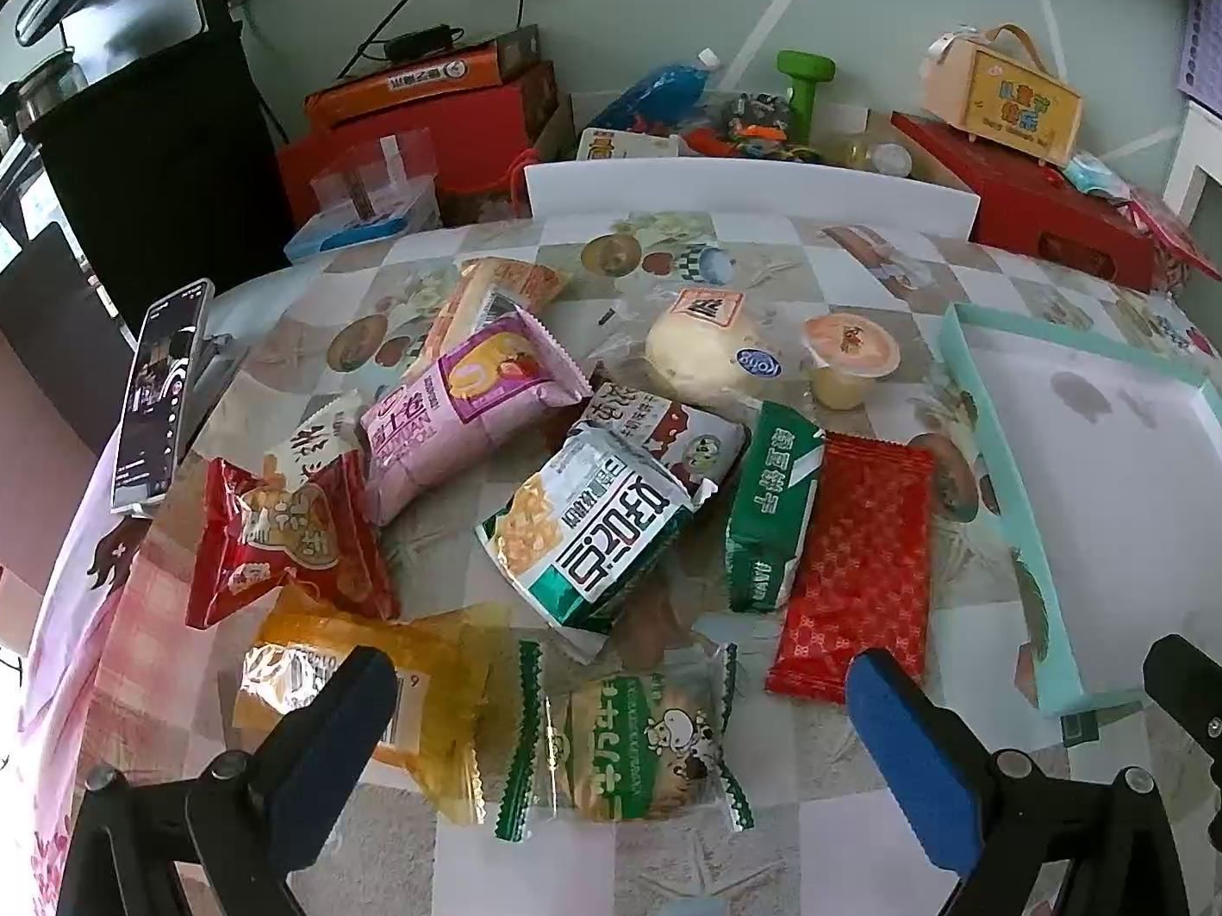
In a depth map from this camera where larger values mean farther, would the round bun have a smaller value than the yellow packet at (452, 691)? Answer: no
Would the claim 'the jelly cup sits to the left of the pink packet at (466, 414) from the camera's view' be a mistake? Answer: yes
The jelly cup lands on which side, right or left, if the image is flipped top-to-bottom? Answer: right
